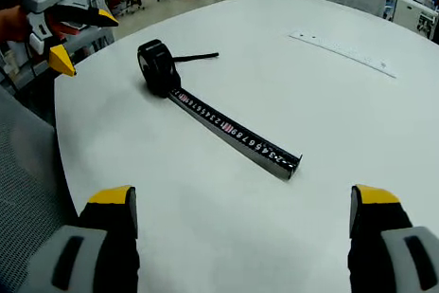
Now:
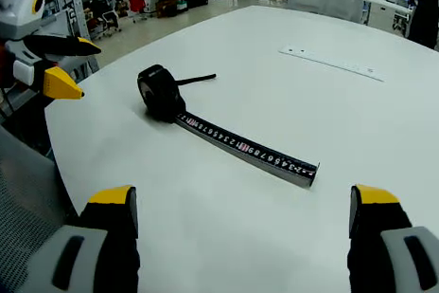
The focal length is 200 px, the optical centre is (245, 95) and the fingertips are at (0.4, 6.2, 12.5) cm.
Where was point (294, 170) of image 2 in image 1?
[274, 158]
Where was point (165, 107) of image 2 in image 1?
[160, 82]
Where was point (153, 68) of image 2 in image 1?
[152, 43]
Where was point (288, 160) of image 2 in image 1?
[269, 147]
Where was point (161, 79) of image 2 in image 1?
[157, 53]
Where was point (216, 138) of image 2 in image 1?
[202, 116]
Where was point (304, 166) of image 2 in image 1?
[285, 156]
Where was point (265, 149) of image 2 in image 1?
[248, 132]
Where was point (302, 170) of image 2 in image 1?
[282, 160]
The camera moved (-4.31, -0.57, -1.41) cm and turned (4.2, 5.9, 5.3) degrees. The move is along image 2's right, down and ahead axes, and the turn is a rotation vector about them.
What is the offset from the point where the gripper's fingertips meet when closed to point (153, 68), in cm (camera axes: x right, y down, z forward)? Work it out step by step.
Match in image 1: (152, 43)
Lens distortion: too large to triangulate
Depth ≈ 31.1 cm
Right of the camera ≈ -15.6 cm
Down from the camera ≈ -4.6 cm
Offset = (right, down, depth) - fingertips = (-15.6, -4.6, 31.1) - (0.4, 6.2, 12.5) = (-16.0, -10.8, 18.6) cm
Between the fingers? no
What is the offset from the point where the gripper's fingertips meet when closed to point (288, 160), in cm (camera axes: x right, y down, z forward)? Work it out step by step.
Match in image 1: (269, 147)
Lens distortion: small
Without the rotation = (269, 147) rotated by (-4.2, -5.9, -5.3) degrees = (254, 161)
Shift in x = 254 - 288 = -34 px
Pixels from centre = 254 - 245 = 9 px
Depth = (focal length · move right - pixels from centre · move ahead) / shift = (200 · (-4.31) - 9 · (-1.41)) / (-34) = (-862 - (-12.69)) / (-34) = -849.31 / (-34) = 25.0 cm
Right of the camera ≈ 5.6 cm
Down from the camera ≈ 8.5 cm
Offset = (right, down, depth) - fingertips = (5.6, 8.5, 25.0) - (0.4, 6.2, 12.5) = (5.2, 2.3, 12.5) cm
Between the fingers? no
